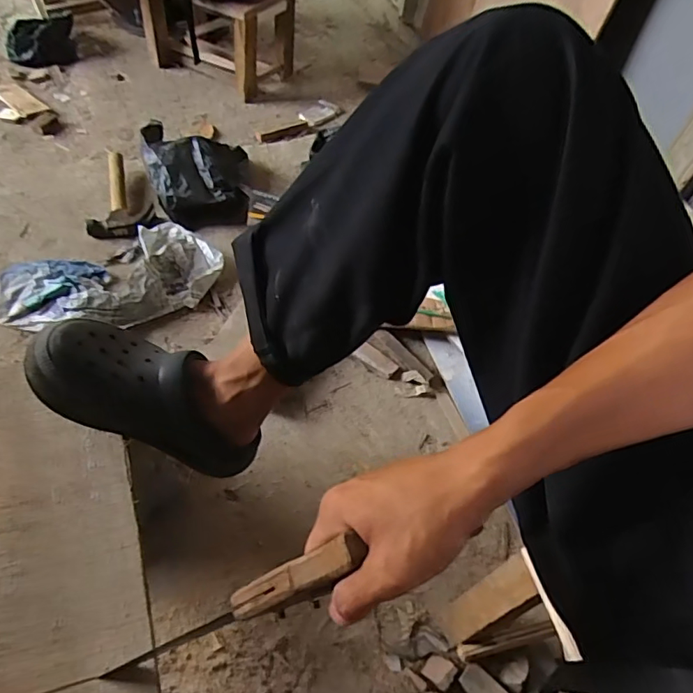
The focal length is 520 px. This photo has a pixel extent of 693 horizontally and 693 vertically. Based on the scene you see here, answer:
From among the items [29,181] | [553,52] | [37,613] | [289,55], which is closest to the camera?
[553,52]

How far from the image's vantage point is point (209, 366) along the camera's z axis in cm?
56.1

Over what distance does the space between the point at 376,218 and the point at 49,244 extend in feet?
2.594

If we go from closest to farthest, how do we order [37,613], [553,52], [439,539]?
[439,539] < [553,52] < [37,613]

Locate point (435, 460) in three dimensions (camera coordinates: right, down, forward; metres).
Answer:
(0.051, 0.066, 0.298)

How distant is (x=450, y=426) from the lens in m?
0.804

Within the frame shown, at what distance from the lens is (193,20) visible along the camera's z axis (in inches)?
55.64

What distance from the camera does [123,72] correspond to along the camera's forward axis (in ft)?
4.443

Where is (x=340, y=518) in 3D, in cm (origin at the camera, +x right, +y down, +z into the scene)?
(-0.4, 9.9, 29.7)

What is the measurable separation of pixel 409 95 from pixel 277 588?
0.336 meters

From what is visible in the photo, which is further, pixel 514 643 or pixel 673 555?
pixel 514 643

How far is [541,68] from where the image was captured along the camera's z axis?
311 mm

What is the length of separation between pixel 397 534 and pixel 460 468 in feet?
0.163

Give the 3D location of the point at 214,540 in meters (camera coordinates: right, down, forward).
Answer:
(-0.172, 0.253, 0.663)

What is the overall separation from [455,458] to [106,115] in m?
1.272

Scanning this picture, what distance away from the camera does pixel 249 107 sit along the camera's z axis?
1330 millimetres

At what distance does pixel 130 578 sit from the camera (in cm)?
49.2

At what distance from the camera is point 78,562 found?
1.625 ft

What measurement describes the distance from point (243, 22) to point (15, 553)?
1.169 meters

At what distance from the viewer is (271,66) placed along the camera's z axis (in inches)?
55.97

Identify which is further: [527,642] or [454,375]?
[454,375]

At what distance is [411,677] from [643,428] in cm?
44.2

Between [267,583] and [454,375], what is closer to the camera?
[267,583]
